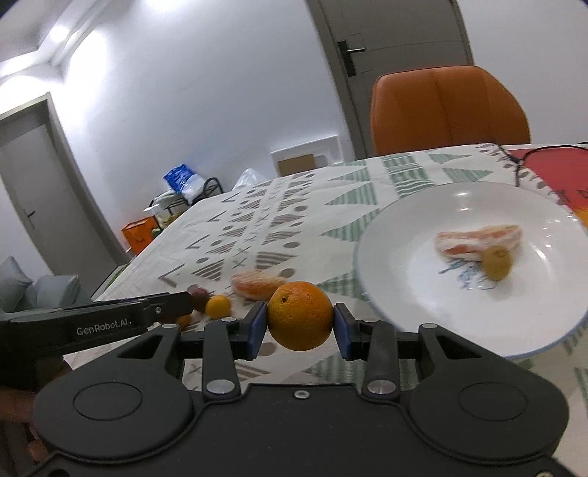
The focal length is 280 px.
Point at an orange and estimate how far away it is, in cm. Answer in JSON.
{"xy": [298, 308], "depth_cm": 12.3}
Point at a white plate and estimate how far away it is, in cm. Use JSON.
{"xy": [529, 310], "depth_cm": 14.2}
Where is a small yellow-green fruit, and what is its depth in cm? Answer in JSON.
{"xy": [497, 259], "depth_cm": 17.0}
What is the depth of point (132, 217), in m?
2.35
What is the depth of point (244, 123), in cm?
167.8
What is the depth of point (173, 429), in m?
0.04
